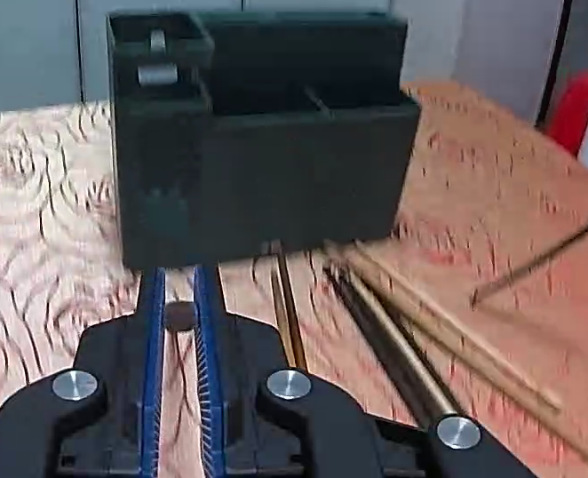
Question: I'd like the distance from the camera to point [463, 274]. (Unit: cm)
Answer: Somewhere near 41.7 cm.

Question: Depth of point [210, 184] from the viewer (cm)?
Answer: Roughly 34.5 cm from the viewpoint.

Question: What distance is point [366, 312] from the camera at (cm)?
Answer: Close to 36.8 cm.

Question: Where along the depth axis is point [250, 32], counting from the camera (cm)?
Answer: 33.5 cm from the camera.

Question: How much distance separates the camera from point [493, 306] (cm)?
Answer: The camera is 39.0 cm from point [493, 306].

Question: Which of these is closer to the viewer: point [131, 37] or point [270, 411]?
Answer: Point [270, 411] sits closer.

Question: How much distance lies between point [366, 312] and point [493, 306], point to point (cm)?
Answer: It's about 10.3 cm.

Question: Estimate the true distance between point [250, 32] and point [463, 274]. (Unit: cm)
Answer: They're about 24.1 cm apart.

